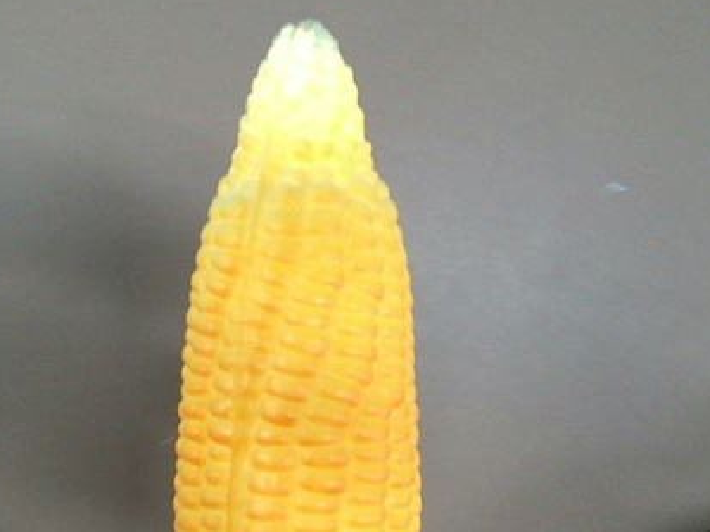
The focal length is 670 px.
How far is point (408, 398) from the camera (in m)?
0.11
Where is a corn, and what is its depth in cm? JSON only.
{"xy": [299, 468], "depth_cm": 10.2}
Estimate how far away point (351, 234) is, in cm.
10.2
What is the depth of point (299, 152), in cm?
10.4
